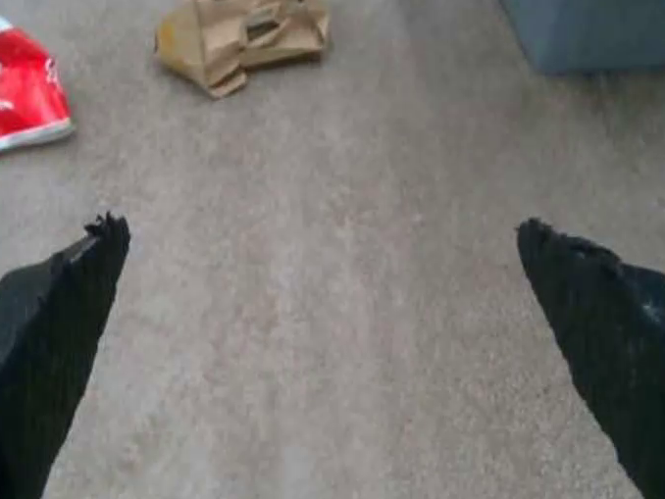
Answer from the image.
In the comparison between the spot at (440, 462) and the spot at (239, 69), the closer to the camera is the spot at (440, 462).
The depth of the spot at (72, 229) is 37.9 cm.
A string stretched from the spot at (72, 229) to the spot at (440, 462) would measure 31.5 cm.
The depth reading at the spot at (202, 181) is 41.1 cm.
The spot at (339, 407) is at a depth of 32.9 cm.
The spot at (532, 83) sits 48.9 cm from the camera.
